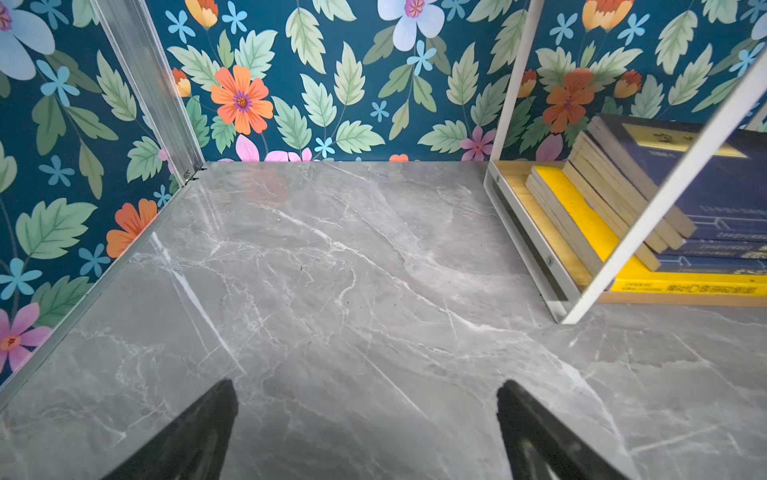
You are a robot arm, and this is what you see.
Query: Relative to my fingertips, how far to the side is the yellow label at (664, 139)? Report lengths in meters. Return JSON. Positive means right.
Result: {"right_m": 0.254}
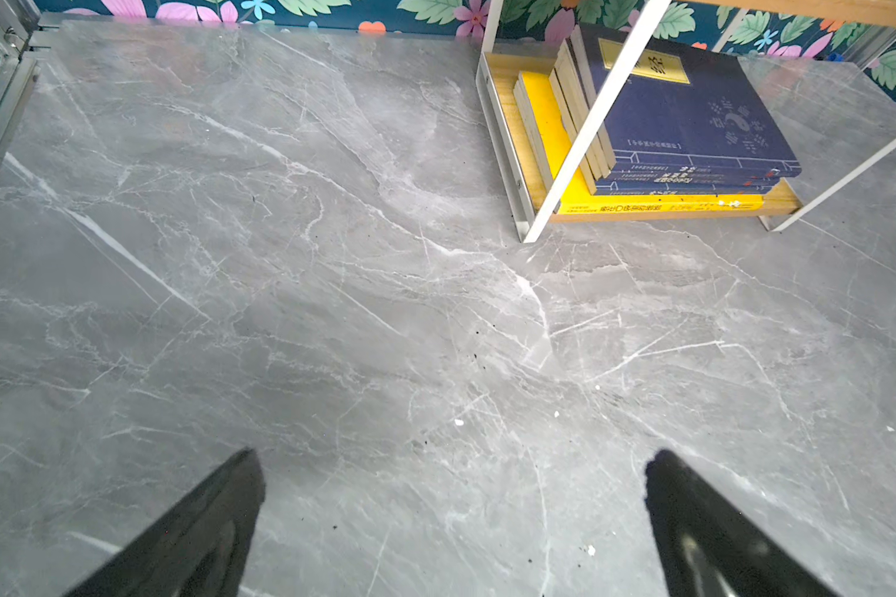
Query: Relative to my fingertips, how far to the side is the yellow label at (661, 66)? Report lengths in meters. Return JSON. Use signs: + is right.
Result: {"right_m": 0.181}
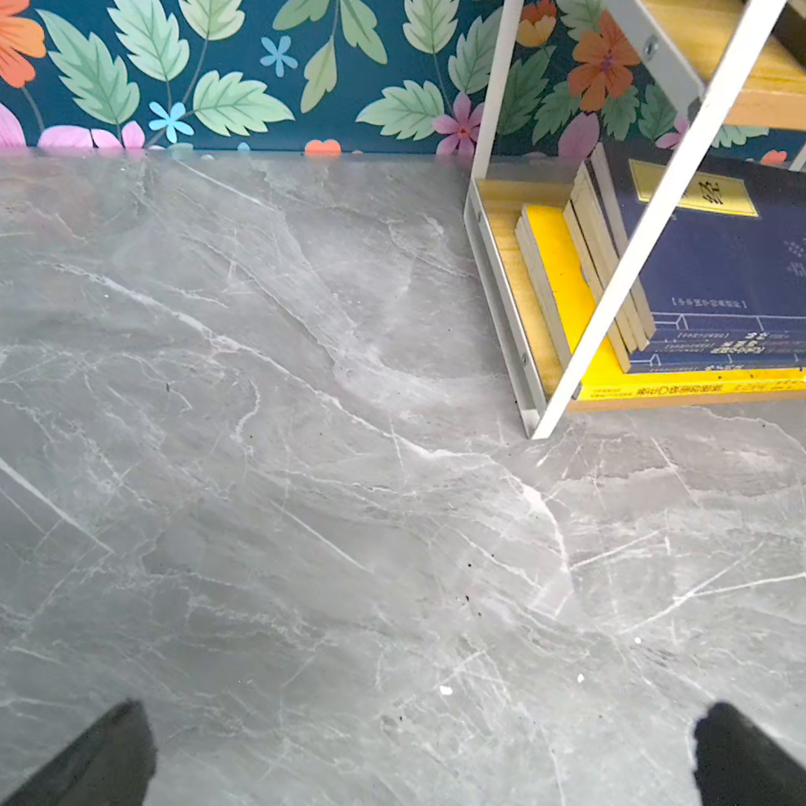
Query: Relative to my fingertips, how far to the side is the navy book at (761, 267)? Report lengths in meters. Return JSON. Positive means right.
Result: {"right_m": 0.202}
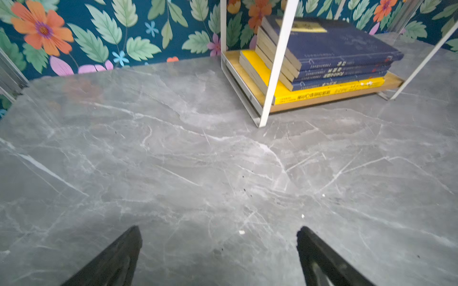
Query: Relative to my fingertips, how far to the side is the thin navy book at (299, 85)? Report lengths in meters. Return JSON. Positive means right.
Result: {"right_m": 0.115}
